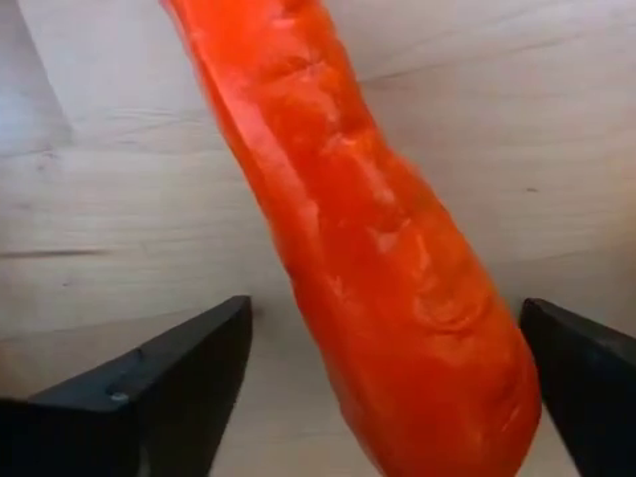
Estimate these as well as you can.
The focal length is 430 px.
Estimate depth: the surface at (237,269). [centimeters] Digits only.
11.6
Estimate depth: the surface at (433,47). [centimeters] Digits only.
9.2
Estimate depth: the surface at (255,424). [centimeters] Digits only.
13.6
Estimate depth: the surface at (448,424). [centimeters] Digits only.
7.1
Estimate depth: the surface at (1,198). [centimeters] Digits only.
11.5
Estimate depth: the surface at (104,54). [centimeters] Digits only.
9.9
